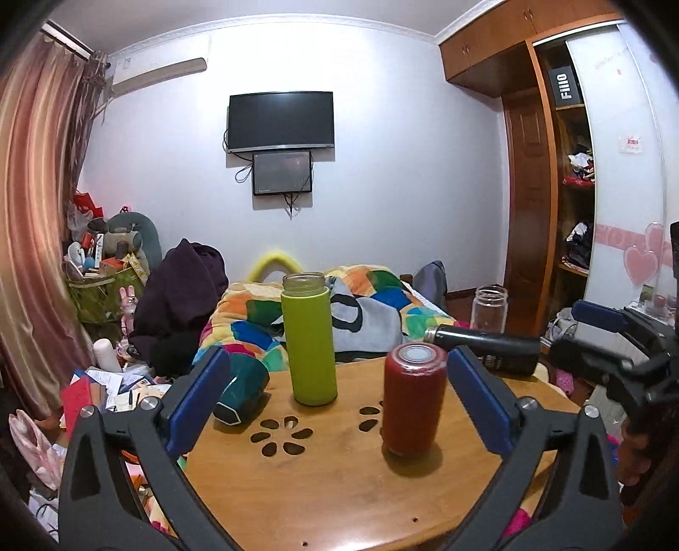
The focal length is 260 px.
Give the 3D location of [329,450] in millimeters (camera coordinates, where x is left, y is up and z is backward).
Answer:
(12, -202, -247)

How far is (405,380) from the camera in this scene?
19.9cm

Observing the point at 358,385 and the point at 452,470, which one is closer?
the point at 452,470

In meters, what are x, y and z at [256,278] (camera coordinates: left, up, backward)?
(0.598, -0.032, -1.803)

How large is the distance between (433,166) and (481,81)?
1.019 m

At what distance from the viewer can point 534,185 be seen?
1.755 m

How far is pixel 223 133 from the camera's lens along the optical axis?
1.500 meters

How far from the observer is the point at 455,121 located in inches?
73.19

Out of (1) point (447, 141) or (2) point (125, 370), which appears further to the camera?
(1) point (447, 141)

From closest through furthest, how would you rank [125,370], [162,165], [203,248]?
[125,370] → [203,248] → [162,165]

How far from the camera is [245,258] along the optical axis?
177.4 centimetres

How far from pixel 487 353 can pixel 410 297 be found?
599 mm

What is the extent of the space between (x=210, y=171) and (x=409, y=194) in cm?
149.2

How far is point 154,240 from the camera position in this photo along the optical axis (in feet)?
4.831

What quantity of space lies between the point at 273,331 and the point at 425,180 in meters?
1.717

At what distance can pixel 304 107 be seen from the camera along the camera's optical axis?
60.39 inches

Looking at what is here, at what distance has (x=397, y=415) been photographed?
0.689 ft

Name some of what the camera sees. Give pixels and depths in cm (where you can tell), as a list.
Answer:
- black flask [484,348]: 36.0 cm
- tall green bottle [309,339]: 31.2 cm
- clear glass jar [490,307]
- round wooden table [340,487]: 19.5 cm
- red cup [414,399]: 19.9 cm
- dark teal cup [242,392]: 28.5 cm
